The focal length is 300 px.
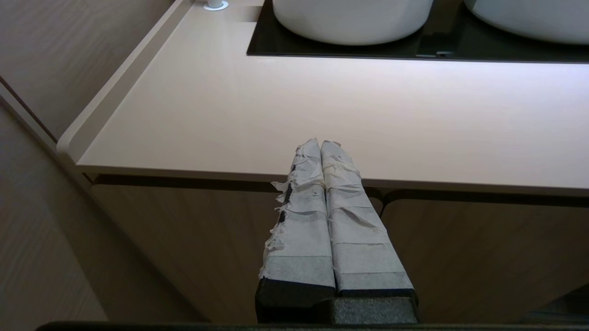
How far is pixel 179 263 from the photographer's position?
1.829 feet

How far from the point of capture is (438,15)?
0.612 m

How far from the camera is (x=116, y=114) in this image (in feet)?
1.369

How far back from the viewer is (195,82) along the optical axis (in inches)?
18.44

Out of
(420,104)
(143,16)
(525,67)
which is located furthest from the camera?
(143,16)

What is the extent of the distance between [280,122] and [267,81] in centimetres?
10.1

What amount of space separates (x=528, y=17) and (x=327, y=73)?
376 mm

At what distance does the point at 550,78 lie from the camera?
1.551 ft

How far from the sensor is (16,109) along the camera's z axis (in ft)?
1.078

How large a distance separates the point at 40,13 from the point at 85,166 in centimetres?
19.3

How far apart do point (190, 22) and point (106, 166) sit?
39.4 centimetres

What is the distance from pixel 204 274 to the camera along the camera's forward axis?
59.4 cm

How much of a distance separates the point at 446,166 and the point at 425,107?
0.112 m

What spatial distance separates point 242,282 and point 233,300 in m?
0.139

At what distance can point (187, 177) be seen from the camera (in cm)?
35.8

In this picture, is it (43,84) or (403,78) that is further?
(403,78)

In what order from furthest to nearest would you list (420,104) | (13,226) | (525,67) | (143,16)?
1. (143,16)
2. (525,67)
3. (420,104)
4. (13,226)

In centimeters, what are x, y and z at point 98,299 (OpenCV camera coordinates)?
(-32.5, 21.9, 48.7)

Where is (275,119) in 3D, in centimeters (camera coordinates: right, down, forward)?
(-2.6, -6.7, 41.1)

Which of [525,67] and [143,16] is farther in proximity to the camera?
[143,16]

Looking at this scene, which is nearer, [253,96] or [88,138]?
[88,138]

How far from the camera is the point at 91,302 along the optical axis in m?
0.470

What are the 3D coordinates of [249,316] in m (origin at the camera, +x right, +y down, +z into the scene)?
(-0.122, 0.404, 0.802)
